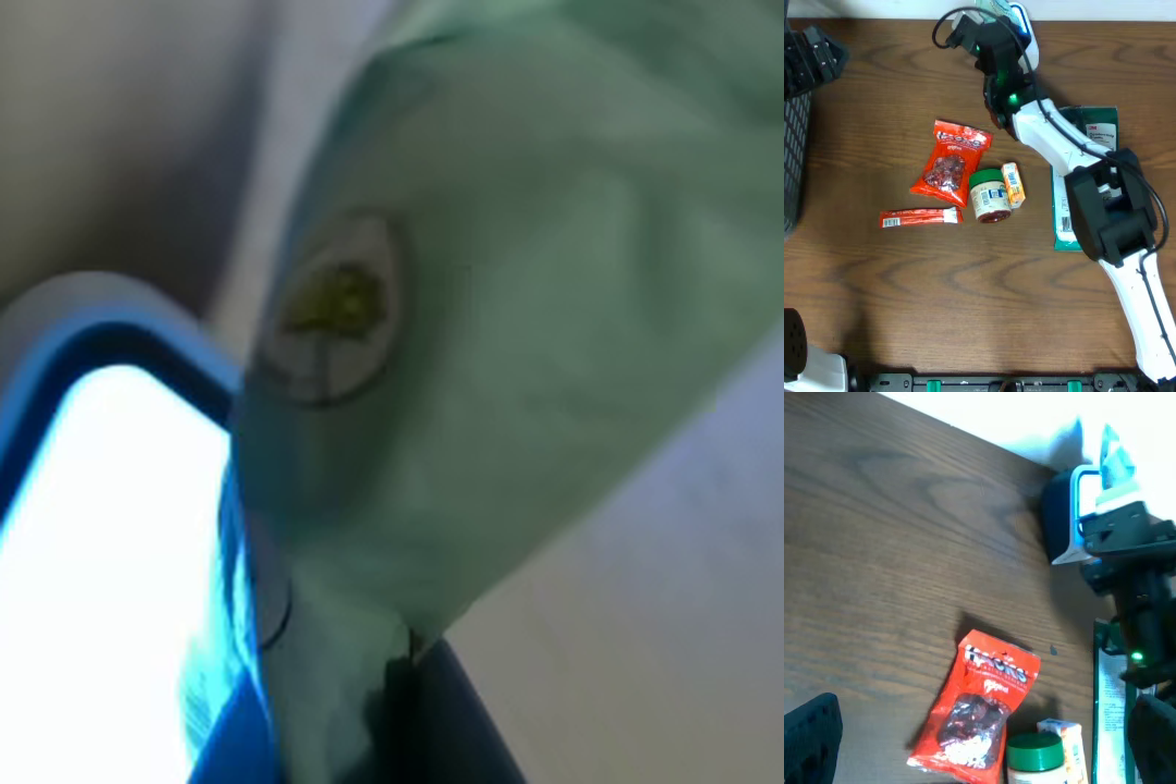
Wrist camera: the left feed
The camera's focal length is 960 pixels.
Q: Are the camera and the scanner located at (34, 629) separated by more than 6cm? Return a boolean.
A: True
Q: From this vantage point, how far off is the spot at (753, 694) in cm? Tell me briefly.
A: I'd say 26.1cm.
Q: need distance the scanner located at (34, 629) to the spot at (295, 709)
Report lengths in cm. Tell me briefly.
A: I'd say 6.0cm.
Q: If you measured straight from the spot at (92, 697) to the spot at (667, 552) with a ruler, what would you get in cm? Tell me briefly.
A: About 15.2cm apart.
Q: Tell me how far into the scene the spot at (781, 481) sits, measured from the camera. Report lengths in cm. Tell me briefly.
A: The depth is 21.6cm.
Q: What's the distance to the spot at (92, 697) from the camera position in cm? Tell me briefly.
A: Roughly 12.6cm.
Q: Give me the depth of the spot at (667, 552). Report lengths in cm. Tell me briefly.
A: Roughly 23.5cm.
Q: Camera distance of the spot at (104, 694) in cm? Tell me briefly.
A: Somewhere near 12.7cm.
